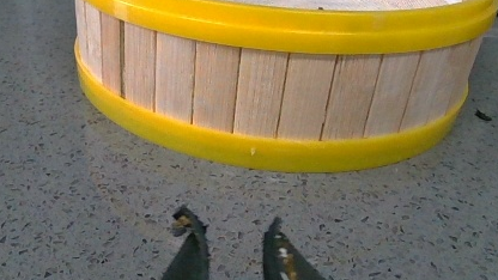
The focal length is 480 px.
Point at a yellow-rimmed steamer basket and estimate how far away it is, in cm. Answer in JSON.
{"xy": [251, 85], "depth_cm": 18.1}
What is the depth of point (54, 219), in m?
0.168
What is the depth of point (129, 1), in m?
0.186
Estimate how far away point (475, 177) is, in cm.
20.1
